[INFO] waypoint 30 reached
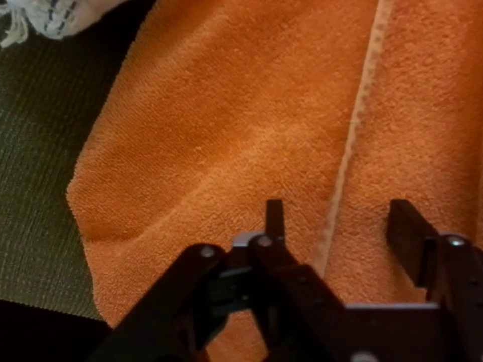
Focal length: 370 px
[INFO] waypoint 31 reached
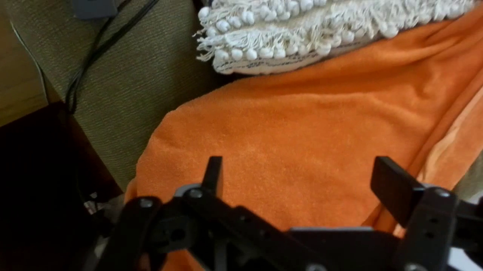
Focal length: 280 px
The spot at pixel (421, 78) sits 36.7 cm from the camera.
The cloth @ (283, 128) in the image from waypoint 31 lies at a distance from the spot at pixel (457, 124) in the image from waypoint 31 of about 21.6 cm.
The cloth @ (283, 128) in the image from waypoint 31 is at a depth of 37.4 cm.
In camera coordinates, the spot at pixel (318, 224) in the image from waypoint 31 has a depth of 32.2 cm.
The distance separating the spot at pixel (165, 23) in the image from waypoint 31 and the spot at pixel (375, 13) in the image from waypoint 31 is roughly 27.4 cm.
